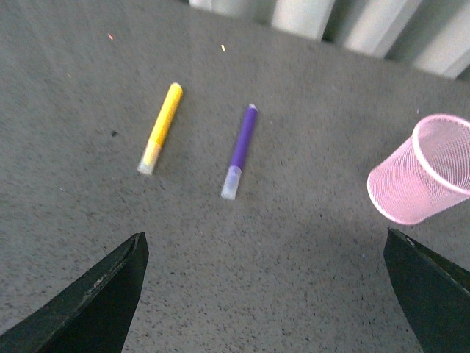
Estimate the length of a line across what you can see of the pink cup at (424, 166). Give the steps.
Actual span ≈ 7.3 cm
Edges: (402, 145), (460, 201)
Span in the image = sqrt((460 - 402)^2 + (201 - 145)^2) = 81 px
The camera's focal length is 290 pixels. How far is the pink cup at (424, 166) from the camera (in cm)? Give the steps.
Distance = focal length * actual span / span in the image = 290 * 7.3 / 81 = 26.1 cm
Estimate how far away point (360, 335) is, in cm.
27.3
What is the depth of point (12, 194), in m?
0.304
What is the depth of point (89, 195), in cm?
31.2
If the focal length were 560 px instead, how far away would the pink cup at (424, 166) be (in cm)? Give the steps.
Distance = focal length * actual span / span in the image = 560 * 7.3 / 81 = 50.5 cm
